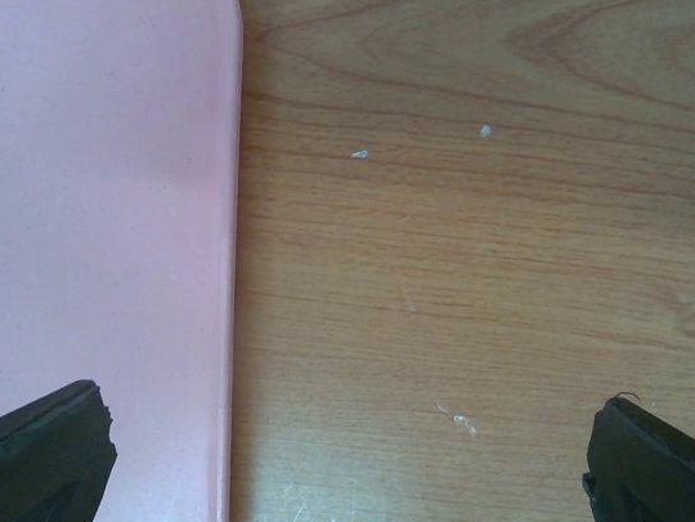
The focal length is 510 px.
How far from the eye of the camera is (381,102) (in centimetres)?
14.1

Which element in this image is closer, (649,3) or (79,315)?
(649,3)

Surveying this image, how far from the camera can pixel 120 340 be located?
158 mm

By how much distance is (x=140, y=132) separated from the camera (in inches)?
5.85

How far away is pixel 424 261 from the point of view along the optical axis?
5.74 inches

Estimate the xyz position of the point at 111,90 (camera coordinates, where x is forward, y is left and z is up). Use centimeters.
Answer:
(14.8, 7.1, 5.1)

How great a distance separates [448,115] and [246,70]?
60mm

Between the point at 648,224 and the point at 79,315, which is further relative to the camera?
the point at 79,315

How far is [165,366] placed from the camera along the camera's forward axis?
0.16 metres

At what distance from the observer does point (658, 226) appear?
0.14 meters

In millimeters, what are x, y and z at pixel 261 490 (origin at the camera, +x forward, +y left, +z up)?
(161, 27, -72)

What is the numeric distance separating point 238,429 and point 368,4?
0.433 feet

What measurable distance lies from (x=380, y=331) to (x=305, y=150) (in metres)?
0.06

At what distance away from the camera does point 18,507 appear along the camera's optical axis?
0.235 feet

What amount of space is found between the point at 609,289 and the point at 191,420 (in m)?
0.13

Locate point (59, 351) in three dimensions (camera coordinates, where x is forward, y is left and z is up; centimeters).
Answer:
(16.1, 9.2, -2.9)

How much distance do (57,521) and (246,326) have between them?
77mm

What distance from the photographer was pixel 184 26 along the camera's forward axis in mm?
143

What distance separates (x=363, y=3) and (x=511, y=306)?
0.10 m

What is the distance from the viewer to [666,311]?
0.14m
